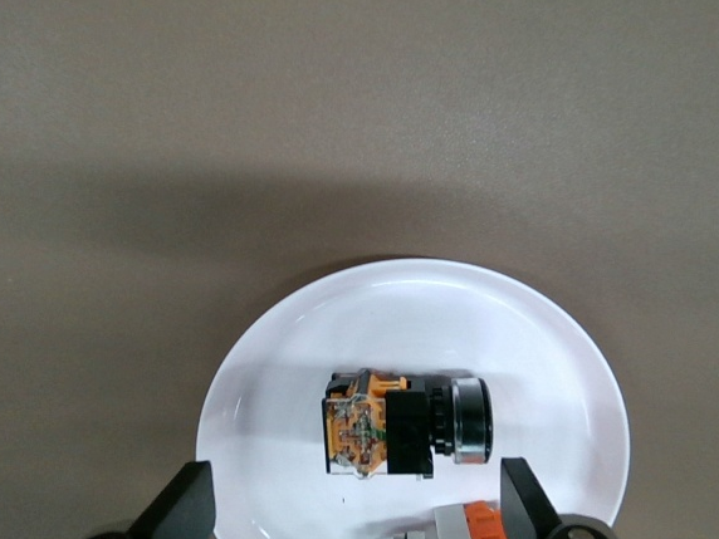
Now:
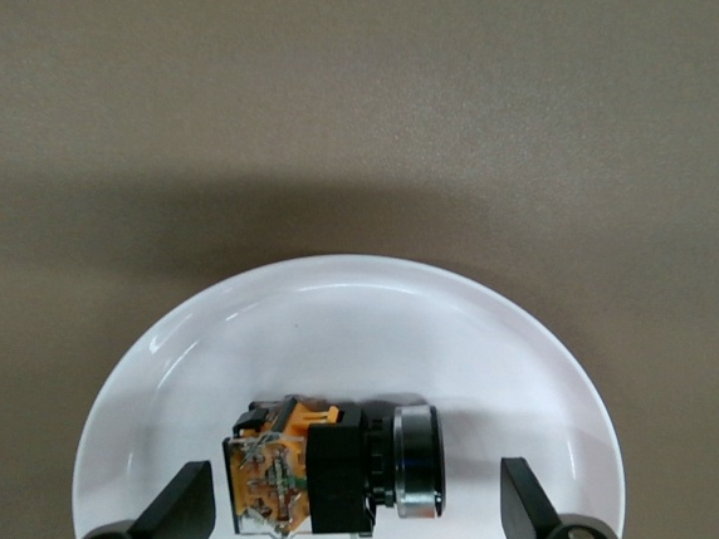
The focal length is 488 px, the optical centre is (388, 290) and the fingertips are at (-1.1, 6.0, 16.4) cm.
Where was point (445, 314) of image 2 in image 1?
[491, 306]
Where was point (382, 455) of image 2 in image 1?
[444, 414]
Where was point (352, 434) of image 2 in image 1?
[420, 397]
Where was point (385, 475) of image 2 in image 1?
[446, 430]
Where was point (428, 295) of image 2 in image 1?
[478, 291]
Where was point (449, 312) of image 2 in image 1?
[495, 305]
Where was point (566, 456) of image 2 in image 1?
[582, 422]
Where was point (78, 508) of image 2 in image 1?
[199, 452]
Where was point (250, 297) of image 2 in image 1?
[336, 290]
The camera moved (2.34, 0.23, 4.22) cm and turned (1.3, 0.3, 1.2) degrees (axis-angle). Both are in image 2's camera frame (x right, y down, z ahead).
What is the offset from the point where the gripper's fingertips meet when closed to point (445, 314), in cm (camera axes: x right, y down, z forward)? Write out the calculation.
Match in image 1: (491, 306)
Lens distortion: small
Corrected for the turn = (491, 306) rotated by (-1.3, -0.3, -1.2) degrees = (489, 315)
Disparity in x = 489 - 445 = 44 px
Pixels from centre = 489 - 388 = 101 px
Depth = (focal length * move right - pixels from centre * move ahead) / disparity = (488 * 2.34 - 101 * 4.22) / 44 = (1141.92 - 426.22) / 44 = 715.7 / 44 = 16.3 cm
Right of the camera = (x - centre x) * depth / focal length = (445 - 388) * 16.3 / 488 = 1.9 cm
Down from the camera = (y - centre y) * depth / focal length = (314 - 290) * 16.3 / 488 = 0.8 cm
From the fingertips = (right, down, depth) - fingertips = (1.9, 0.8, 16.3) - (-1.1, 6.0, 16.4) = (3.0, -5.2, -0.1) cm
Would closing now pinch that exact spot? no
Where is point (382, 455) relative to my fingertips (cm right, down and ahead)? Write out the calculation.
Match in image 1: (444, 414)
Lens distortion: small
Corrected for the turn = (444, 414) rotated by (-1.3, -0.3, -1.2) degrees = (444, 425)
Disparity in x = 444 - 382 = 62 px
Pixels from centre = 444 - 388 = 56 px
Depth = (focal length * move right - pixels from centre * move ahead) / disparity = (488 * 2.34 - 56 * 4.22) / 62 = (1141.92 - 236.32) / 62 = 905.6 / 62 = 14.6 cm
Right of the camera = (x - centre x) * depth / focal length = (382 - 388) * 14.6 / 488 = -0.2 cm
Down from the camera = (y - centre y) * depth / focal length = (455 - 290) * 14.6 / 488 = 4.9 cm
From the fingertips = (right, down, depth) - fingertips = (-0.2, 4.9, 14.6) - (-1.1, 6.0, 16.4) = (0.9, -1.1, -1.8) cm
Would closing now pinch that exact spot? maybe
